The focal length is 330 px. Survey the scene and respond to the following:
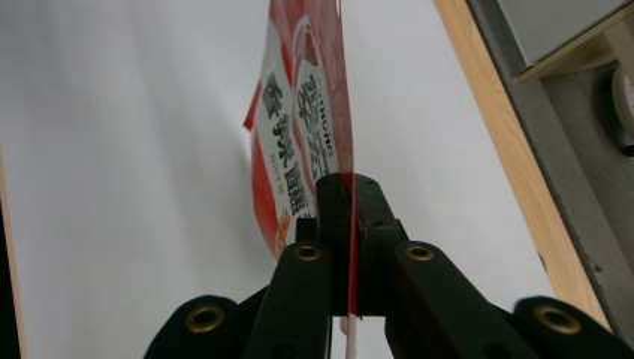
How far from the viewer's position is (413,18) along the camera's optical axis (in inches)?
17.02

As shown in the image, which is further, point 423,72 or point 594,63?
point 594,63

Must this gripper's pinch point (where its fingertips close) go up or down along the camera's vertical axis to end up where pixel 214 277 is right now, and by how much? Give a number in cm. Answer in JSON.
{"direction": "down", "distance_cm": 7.4}

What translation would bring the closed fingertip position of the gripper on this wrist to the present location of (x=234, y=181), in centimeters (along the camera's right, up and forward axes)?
(-8.5, 0.7, 19.0)

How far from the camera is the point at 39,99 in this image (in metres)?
0.27

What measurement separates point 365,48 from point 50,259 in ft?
1.23

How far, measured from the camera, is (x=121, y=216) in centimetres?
26.7

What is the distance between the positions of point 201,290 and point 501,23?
1599 millimetres

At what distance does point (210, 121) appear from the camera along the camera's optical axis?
0.31m

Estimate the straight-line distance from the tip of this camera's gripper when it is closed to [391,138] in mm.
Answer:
274

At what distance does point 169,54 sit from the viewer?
315 millimetres

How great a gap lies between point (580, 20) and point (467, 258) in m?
1.24

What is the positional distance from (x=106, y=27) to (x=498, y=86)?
1.632ft

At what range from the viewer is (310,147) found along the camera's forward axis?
14.0cm

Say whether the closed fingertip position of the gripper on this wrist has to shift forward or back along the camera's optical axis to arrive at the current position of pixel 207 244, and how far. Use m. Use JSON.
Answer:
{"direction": "forward", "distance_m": 0.168}

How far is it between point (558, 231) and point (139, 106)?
52.5cm

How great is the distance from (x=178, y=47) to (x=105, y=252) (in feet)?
0.66

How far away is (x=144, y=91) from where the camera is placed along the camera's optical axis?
0.30 meters

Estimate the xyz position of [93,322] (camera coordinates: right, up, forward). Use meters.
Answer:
(-0.168, -0.107, 0.242)

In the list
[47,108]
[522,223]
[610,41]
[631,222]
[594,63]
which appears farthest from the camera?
[594,63]

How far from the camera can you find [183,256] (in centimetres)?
27.2

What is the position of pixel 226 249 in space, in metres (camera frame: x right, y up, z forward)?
(-0.078, -0.060, 0.284)

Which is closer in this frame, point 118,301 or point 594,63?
point 118,301

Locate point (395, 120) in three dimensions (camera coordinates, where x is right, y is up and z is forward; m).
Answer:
(0.093, 0.070, 0.378)

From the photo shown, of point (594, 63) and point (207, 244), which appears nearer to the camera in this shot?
point (207, 244)

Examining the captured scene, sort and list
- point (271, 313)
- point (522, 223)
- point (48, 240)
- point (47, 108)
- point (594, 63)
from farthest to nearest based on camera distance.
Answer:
point (594, 63) → point (522, 223) → point (47, 108) → point (48, 240) → point (271, 313)

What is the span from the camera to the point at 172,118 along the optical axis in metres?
0.30
